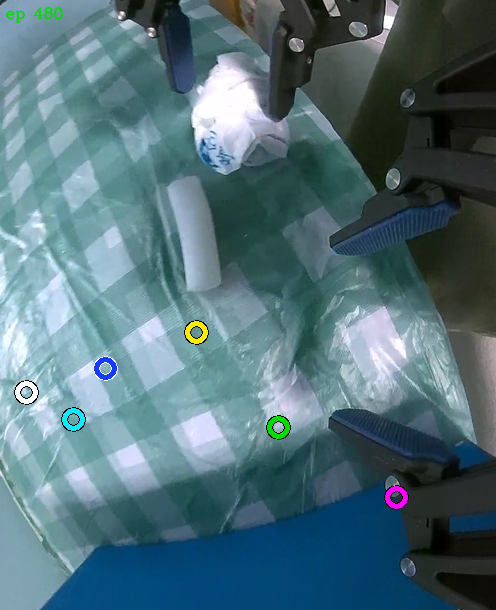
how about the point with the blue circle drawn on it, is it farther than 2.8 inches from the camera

Yes

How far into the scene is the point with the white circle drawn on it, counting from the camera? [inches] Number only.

7.2

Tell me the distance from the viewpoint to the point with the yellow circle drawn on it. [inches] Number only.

6.5

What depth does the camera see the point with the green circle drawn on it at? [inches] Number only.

6.1

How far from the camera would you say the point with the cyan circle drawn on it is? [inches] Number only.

6.9

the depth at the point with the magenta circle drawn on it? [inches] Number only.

2.5

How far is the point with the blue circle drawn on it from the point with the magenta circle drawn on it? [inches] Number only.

6.9

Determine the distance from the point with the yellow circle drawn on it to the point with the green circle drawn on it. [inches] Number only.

2.8

